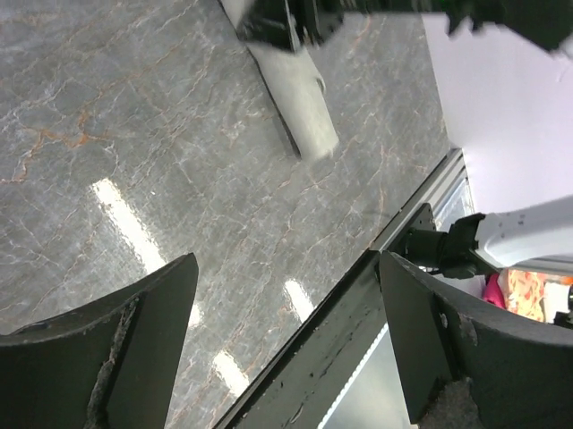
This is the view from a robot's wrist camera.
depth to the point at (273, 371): 41 centimeters
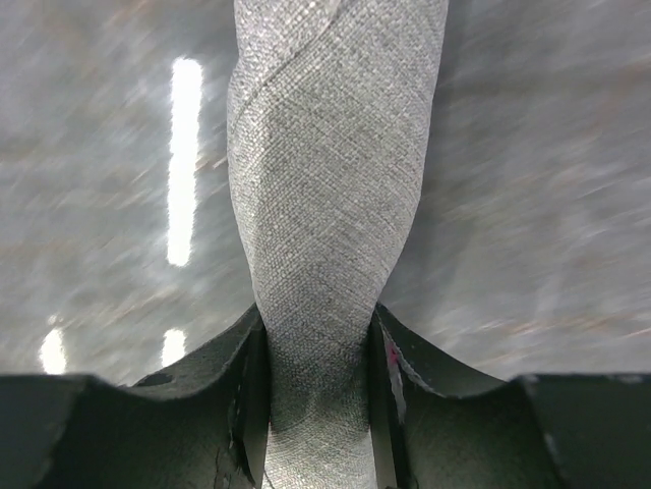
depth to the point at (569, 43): 11 centimeters
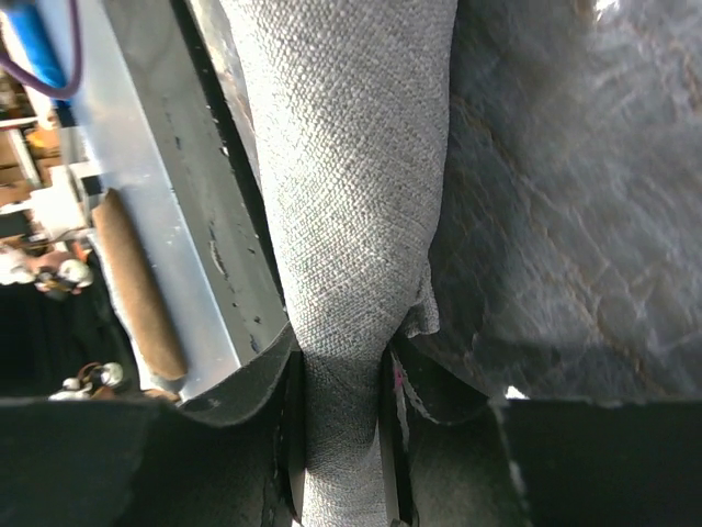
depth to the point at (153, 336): 53 centimeters
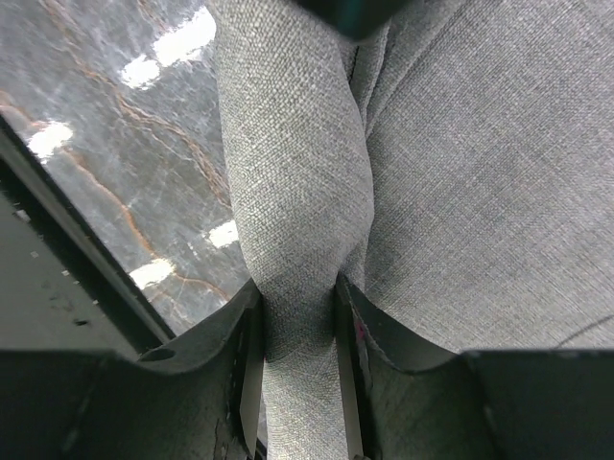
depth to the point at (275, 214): 11 centimeters
